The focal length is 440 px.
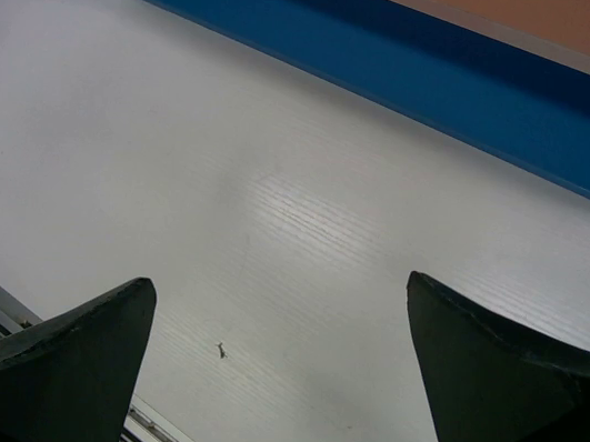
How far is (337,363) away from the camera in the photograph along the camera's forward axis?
329 mm

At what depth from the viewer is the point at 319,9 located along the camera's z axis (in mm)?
392

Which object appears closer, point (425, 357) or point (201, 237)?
point (425, 357)

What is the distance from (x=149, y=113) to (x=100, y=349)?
0.347 metres

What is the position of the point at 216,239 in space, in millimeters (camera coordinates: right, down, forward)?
(-67, 16, 372)

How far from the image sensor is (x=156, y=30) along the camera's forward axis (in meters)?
0.434

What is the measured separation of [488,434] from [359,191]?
0.277 m

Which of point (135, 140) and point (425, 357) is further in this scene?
point (135, 140)

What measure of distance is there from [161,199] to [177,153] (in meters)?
0.044

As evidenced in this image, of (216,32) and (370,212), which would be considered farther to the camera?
(216,32)

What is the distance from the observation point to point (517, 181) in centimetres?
33.1

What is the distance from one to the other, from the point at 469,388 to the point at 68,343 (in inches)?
3.44

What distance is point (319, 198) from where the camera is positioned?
36.1 cm

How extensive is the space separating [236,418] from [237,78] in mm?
291

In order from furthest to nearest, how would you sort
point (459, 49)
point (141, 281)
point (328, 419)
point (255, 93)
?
point (255, 93)
point (459, 49)
point (328, 419)
point (141, 281)

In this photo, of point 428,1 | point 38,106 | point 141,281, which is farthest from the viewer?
point 38,106

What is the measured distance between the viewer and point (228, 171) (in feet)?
1.259

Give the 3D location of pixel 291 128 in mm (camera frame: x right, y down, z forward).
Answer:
(-3, -80, 380)

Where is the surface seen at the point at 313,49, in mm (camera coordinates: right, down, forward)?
(16, -150, 384)

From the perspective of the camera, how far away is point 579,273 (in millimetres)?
308

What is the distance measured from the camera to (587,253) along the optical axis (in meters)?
0.310

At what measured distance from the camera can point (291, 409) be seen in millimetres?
329

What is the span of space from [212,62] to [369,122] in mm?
161
